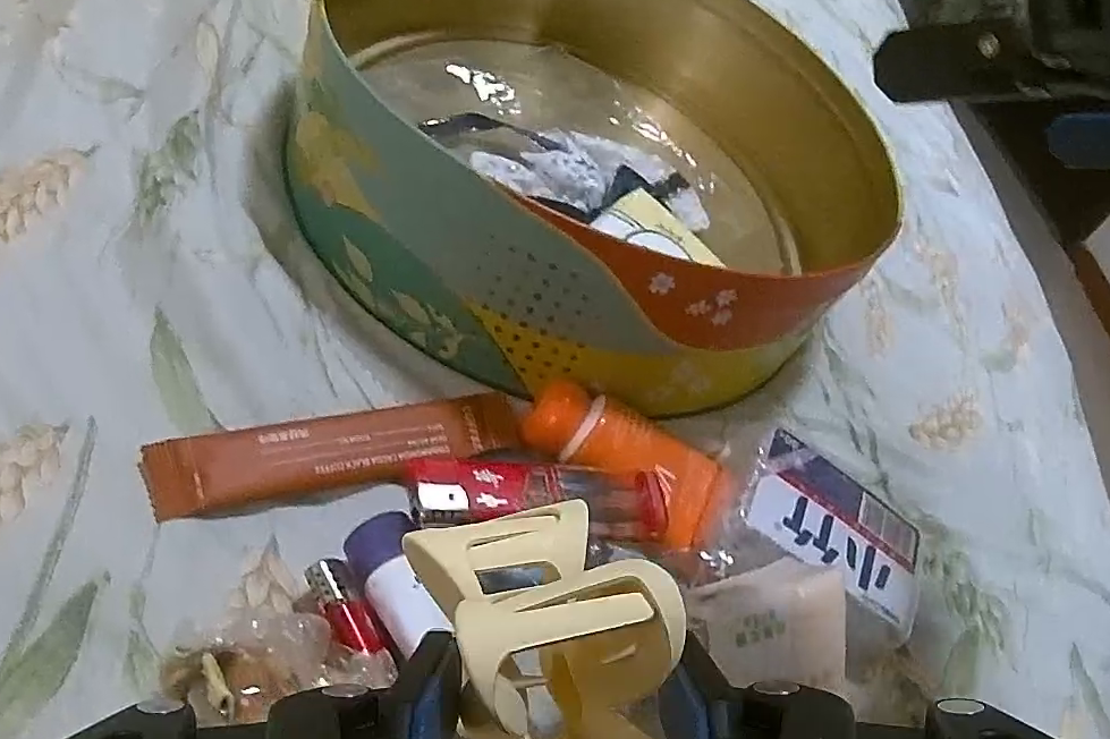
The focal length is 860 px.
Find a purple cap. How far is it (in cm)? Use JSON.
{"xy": [378, 543], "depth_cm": 24.4}
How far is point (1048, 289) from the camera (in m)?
1.880
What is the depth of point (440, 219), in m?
0.269
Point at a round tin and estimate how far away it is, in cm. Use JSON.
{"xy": [458, 211], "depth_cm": 26.4}
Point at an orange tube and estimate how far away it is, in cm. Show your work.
Location: (628, 449)
Opposite edges: (534, 405), (707, 514)
Span in the image = sqrt((707 - 534)^2 + (514 - 405)^2) = 204 px
Real span: about 7.3 cm
Distance from the camera = focal length * real span / span in the image = 860 * 7.3 / 204 = 30.8 cm
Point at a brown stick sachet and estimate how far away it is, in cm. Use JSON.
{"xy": [328, 457], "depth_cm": 26.2}
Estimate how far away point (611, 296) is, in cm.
27.5
